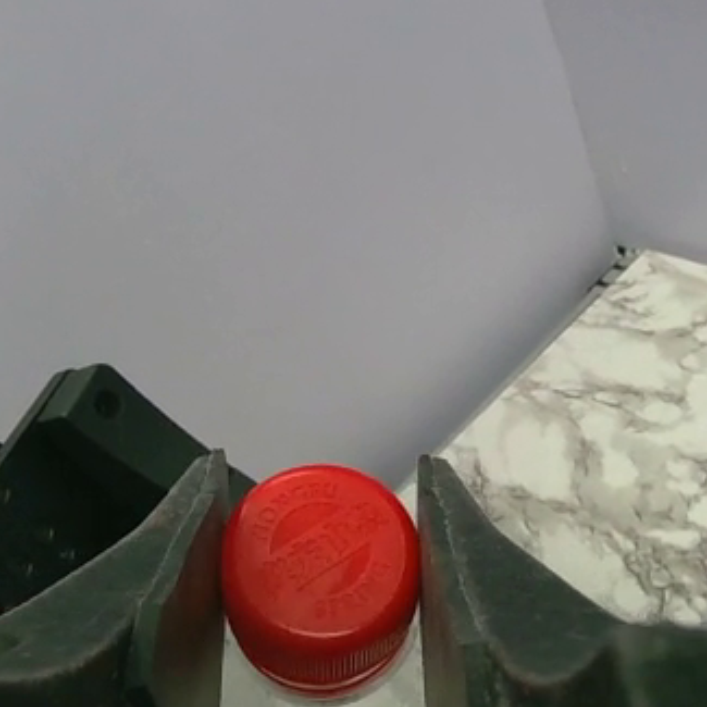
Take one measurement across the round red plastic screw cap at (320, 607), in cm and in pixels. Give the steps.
Real size ≈ 3.4 cm
Opposite edges: (320, 466), (320, 697)
Size in pixels = 697 − 466 = 231 px
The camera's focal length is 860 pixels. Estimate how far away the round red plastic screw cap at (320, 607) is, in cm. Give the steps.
Distance from the camera = focal length × real size ÷ size in pixels = 860 × 3.4 ÷ 231 = 12.7 cm
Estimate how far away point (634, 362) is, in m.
0.833
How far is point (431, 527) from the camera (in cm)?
11.3
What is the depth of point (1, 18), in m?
0.534
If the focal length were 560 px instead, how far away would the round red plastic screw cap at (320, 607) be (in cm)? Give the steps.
Distance from the camera = focal length × real size ÷ size in pixels = 560 × 3.4 ÷ 231 = 8.2 cm
